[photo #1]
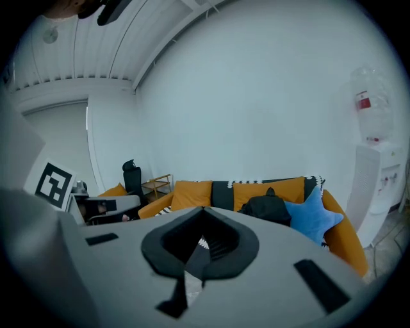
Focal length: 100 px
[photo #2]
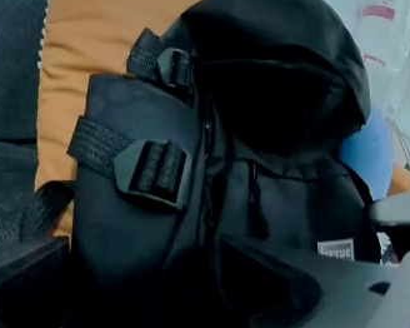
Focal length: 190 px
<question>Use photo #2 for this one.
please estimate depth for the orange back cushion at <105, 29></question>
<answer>15.1 cm or so.</answer>
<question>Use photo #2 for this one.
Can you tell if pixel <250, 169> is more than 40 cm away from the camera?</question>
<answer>no</answer>
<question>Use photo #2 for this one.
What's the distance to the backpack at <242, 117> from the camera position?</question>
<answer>Depth: 16.4 cm.</answer>
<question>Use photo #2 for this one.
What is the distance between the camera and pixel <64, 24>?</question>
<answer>13.8 cm or so.</answer>
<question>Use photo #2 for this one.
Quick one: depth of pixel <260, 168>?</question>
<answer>18.0 cm or so.</answer>
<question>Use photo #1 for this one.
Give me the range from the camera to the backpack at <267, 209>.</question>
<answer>It's about 42.7 cm away.</answer>
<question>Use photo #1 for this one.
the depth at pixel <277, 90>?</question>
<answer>49.9 cm or so.</answer>
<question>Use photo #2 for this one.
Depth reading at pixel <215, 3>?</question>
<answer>I'd say 14.7 cm.</answer>
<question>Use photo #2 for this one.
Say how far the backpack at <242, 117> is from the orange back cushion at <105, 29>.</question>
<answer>Somewhere around 16.7 cm.</answer>
